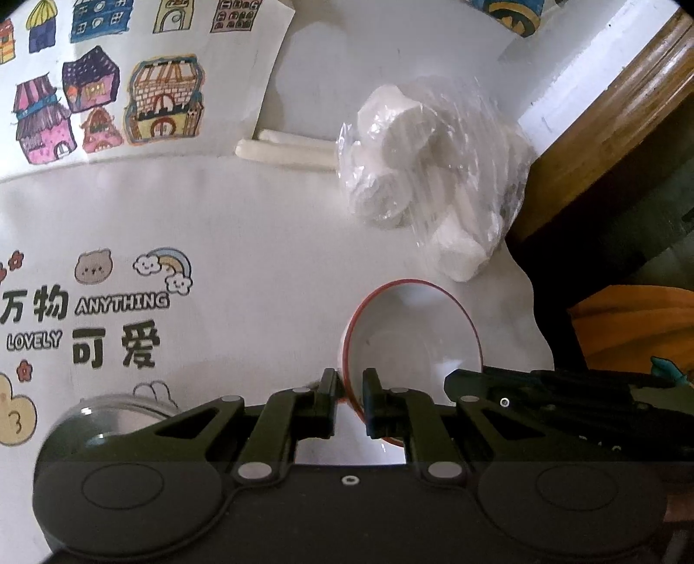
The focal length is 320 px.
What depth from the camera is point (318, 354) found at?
10.56 inches

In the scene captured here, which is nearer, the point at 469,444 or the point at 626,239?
the point at 469,444

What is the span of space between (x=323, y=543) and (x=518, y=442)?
0.053 metres

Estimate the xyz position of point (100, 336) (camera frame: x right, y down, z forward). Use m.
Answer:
(-0.200, 0.031, 0.202)

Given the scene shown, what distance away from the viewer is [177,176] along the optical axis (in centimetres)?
28.4

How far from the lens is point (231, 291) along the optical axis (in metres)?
0.263

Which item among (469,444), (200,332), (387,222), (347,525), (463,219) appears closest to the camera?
(347,525)

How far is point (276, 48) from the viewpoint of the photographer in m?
0.225

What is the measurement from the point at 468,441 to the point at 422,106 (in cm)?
25.0

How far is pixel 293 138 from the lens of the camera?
0.327m

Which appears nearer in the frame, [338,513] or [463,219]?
[338,513]

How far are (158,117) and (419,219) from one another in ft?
0.958

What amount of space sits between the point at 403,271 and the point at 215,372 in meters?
0.210

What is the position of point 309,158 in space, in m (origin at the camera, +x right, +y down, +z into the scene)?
(-0.046, -0.155, 0.334)

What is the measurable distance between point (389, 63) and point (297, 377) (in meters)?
0.317

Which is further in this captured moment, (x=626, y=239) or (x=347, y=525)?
(x=626, y=239)

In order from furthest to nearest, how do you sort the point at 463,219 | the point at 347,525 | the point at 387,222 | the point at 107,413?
the point at 387,222
the point at 463,219
the point at 107,413
the point at 347,525

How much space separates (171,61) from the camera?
7.76 inches

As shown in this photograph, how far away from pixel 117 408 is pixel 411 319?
201mm

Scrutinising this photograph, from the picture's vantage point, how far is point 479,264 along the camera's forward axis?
30.0 cm

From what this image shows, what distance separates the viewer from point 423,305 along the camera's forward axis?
7.40 inches

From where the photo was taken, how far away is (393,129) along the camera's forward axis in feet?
0.809

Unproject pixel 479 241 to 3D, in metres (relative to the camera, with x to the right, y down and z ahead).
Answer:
(0.122, -0.054, 0.289)
